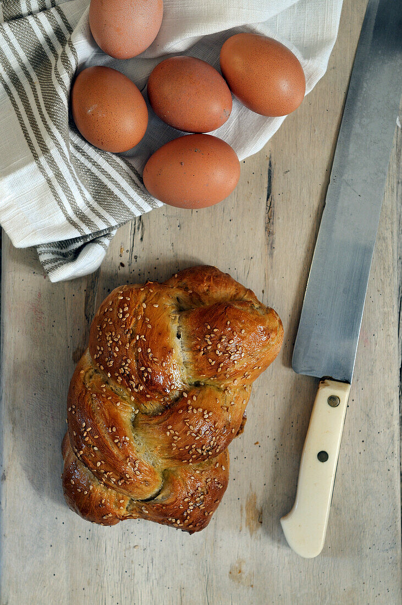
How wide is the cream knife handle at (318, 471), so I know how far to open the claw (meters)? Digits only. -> 0.024
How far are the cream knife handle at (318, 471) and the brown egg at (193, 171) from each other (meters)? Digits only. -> 0.215
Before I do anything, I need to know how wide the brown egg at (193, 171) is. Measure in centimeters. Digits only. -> 4.3
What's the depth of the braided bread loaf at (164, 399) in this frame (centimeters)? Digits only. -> 35.9
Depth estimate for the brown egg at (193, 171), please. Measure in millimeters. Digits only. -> 339
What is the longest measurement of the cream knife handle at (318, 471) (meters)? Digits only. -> 0.121
